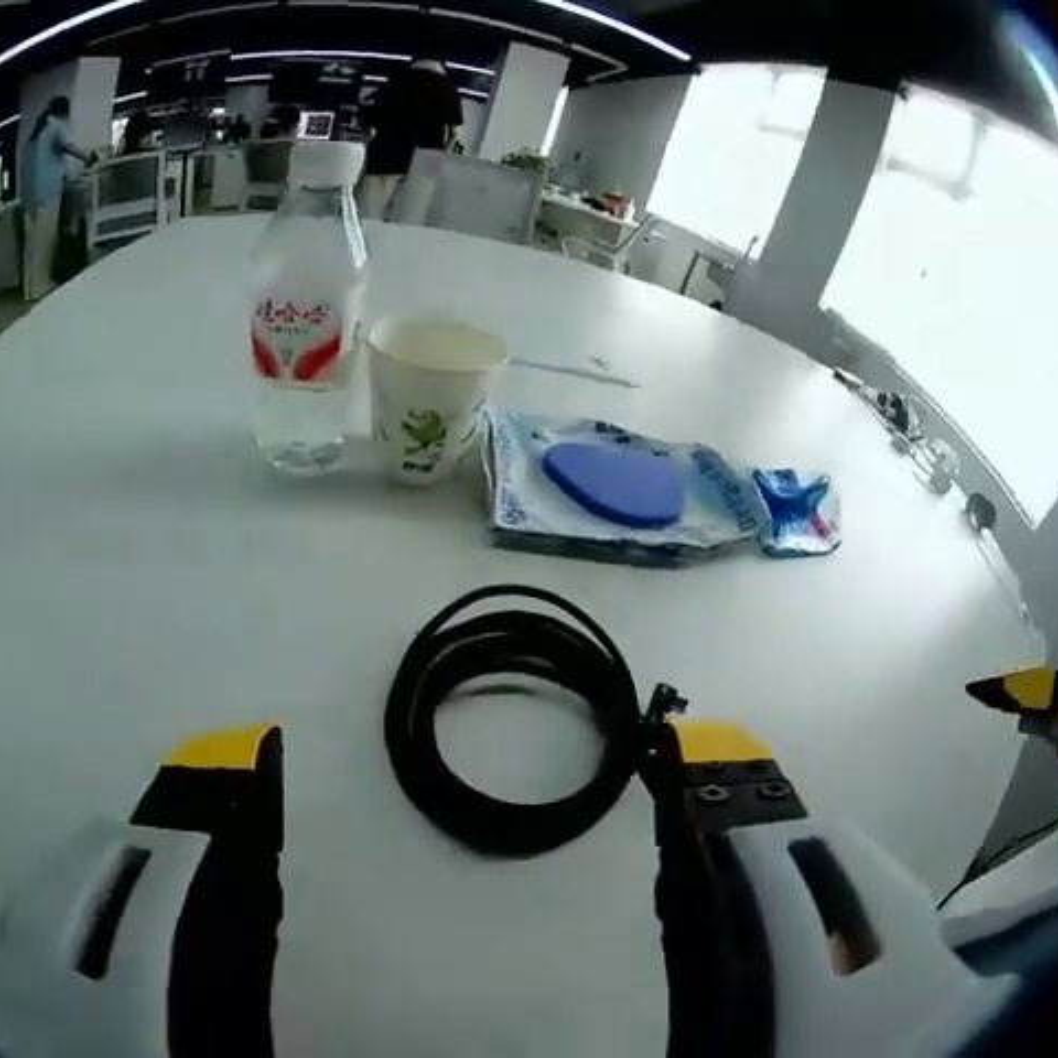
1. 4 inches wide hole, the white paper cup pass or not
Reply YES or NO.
YES
